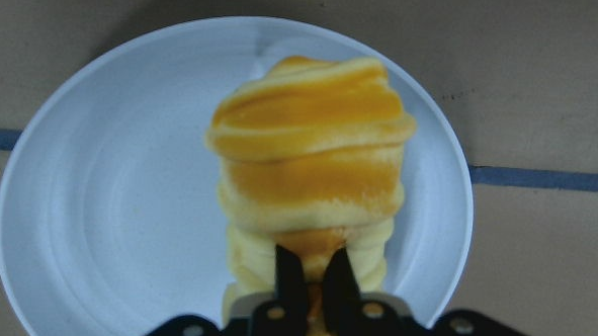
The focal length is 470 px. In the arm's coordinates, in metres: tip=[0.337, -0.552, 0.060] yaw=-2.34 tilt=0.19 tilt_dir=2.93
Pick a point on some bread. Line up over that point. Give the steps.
Bread: pixel (309, 138)
Going straight down, the gripper lands at: (287, 188)
Gap right in the picture ≈ -0.003 m
Gap up in the picture ≈ 0.053 m
Picture right, in the arm's axes = (cos(yaw), sin(yaw)) = (cos(-2.34), sin(-2.34)) = (-0.696, -0.718)
Picture up, in the arm's axes = (-sin(yaw), cos(yaw)) = (0.718, -0.696)
Move = gap right · picture right + gap up · picture up = -0.003 · (-0.696, -0.718) + 0.053 · (0.718, -0.696) = (0.040, -0.035) m
Target = tip + move = (0.337, -0.552) + (0.040, -0.035) = (0.377, -0.587) m
Distance to move = √(0.040² + (-0.035)²) = 0.053 m
Lined up to begin with (within 0.02 m)? 0.053 ≥ 0.02, so no
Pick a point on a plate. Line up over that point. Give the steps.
Plate: pixel (110, 220)
Going straight down, the gripper lands at: (287, 188)
Gap right in the picture ≈ -0.081 m
Gap up in the picture ≈ -0.008 m
Picture right, in the arm's axes = (cos(yaw), sin(yaw)) = (cos(-2.34), sin(-2.34)) = (-0.696, -0.718)
Picture up, in the arm's axes = (-sin(yaw), cos(yaw)) = (0.718, -0.696)
Move = gap right · picture right + gap up · picture up = -0.081 · (-0.696, -0.718) + (-0.008) · (0.718, -0.696) = (0.051, 0.064) m
Target = tip + move = (0.337, -0.552) + (0.051, 0.064) = (0.388, -0.488) m
Distance to move = √(0.051² + 0.064²) = 0.082 m
Lined up to begin with (within 0.02 m)? 0.082 ≥ 0.02, so no
